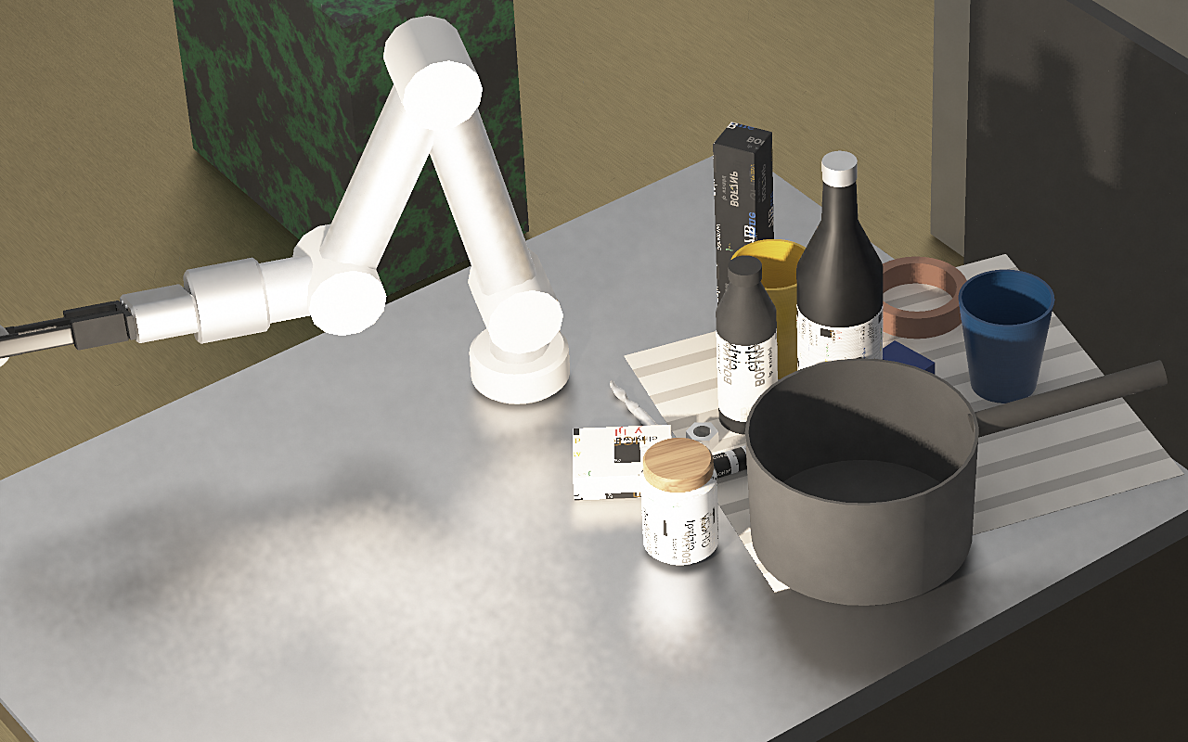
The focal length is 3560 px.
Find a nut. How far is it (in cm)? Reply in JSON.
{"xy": [703, 434], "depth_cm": 323.0}
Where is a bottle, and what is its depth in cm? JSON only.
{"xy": [744, 342], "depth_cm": 316.7}
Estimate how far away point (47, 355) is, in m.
4.915
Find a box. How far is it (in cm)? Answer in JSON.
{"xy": [741, 193], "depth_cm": 327.9}
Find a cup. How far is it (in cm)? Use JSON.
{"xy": [1005, 332], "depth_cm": 318.6}
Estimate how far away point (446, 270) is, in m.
5.030
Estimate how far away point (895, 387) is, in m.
3.134
